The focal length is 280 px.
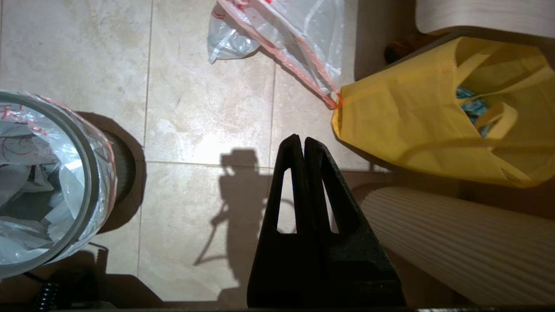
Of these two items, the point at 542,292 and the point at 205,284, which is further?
the point at 205,284

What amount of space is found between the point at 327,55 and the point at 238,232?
0.47 metres

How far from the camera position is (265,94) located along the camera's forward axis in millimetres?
731

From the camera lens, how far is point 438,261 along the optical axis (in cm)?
44.5

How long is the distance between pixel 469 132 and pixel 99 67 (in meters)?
0.76

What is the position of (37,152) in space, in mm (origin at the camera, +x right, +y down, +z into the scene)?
(-453, -6, 536)

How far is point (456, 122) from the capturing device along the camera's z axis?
42.4 centimetres

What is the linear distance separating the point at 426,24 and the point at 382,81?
0.15 metres

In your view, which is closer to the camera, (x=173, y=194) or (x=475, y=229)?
(x=475, y=229)

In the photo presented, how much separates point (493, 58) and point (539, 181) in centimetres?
22.2

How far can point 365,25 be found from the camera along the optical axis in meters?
0.77

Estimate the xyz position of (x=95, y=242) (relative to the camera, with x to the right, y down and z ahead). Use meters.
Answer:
(-0.428, 0.203, 0.666)

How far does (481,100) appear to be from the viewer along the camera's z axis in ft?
1.76

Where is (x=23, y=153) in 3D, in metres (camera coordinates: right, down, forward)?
(-0.460, -0.005, 0.516)

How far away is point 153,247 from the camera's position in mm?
689

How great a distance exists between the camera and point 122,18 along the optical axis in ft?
2.20

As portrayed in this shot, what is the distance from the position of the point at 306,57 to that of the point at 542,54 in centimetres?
40.6

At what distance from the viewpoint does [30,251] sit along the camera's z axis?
0.40 meters

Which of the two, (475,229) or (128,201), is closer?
(475,229)

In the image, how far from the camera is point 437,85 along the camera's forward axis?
43.0 cm

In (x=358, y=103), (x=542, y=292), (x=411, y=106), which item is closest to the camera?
(x=542, y=292)

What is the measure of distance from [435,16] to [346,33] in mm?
373

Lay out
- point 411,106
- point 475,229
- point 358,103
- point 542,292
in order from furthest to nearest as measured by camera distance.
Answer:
point 358,103, point 411,106, point 475,229, point 542,292
